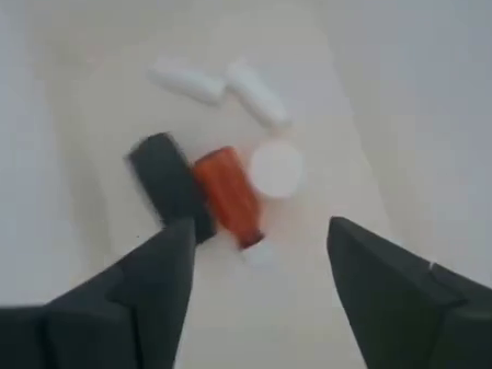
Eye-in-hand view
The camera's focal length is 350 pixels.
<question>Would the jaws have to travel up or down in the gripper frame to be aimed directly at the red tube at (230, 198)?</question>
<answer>down</answer>
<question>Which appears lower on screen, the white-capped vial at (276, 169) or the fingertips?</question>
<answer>the fingertips</answer>
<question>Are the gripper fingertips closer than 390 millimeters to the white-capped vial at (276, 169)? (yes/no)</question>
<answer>yes</answer>
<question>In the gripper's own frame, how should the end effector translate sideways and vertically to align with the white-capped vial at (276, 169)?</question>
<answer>right by 28 millimeters, down by 38 millimeters</answer>
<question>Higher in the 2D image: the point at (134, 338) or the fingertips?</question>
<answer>the fingertips</answer>
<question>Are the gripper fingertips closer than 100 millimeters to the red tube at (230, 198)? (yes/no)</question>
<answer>no</answer>
